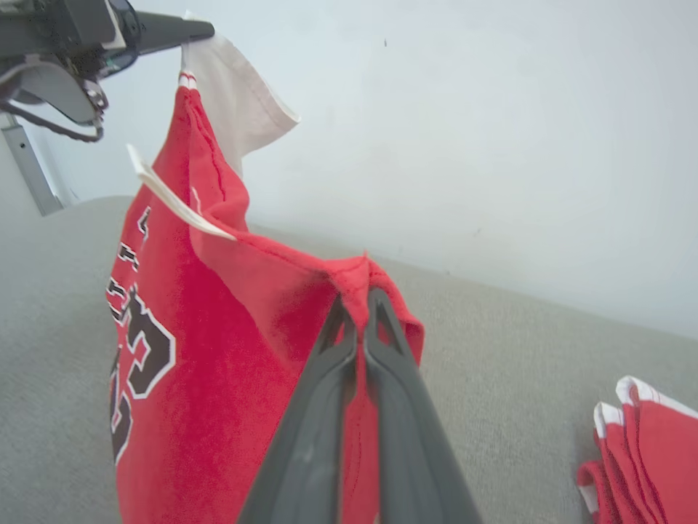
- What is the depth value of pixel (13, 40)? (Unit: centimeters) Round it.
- 17 cm
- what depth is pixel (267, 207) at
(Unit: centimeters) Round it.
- 71 cm
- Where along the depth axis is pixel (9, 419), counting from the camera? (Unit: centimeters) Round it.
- 27 cm
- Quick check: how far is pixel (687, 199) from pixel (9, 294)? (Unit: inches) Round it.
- 31 in
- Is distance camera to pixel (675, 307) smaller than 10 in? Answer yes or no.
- no
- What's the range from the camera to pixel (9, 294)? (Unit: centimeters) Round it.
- 38 cm
